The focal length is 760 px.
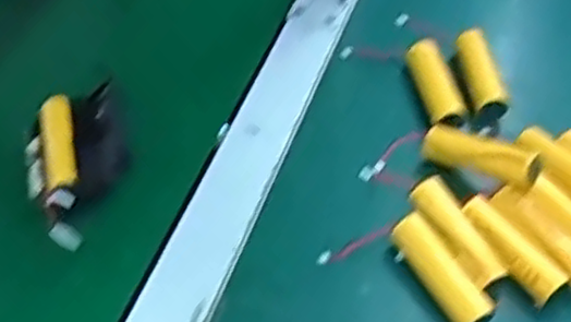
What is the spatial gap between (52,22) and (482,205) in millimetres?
725

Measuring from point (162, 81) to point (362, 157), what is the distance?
1.842 ft

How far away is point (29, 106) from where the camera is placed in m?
1.014

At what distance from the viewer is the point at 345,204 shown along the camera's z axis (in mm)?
458

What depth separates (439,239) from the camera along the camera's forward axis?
16.91 inches

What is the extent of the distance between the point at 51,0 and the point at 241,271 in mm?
689

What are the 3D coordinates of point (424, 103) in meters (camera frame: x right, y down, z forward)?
(0.095, -0.039, 0.518)

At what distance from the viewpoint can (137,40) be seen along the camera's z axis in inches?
39.06

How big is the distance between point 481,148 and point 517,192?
0.034 m

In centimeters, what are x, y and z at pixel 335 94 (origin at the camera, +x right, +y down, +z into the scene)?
(3.4, -4.6, 52.9)

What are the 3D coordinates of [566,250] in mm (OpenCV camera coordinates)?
(161, 51, 432)

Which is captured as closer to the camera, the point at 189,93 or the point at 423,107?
the point at 423,107

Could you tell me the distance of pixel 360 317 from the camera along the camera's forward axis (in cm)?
42.0

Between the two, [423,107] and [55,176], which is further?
[423,107]

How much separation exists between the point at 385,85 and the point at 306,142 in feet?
0.248

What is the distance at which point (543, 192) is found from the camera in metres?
0.454

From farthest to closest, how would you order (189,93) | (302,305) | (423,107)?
(189,93) > (423,107) > (302,305)

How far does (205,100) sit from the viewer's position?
98.7 centimetres

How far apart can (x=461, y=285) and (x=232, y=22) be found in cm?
59.3

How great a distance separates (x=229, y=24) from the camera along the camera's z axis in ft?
3.074

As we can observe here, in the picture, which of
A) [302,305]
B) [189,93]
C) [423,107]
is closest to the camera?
[302,305]

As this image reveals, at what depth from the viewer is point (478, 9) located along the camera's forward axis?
2.222ft
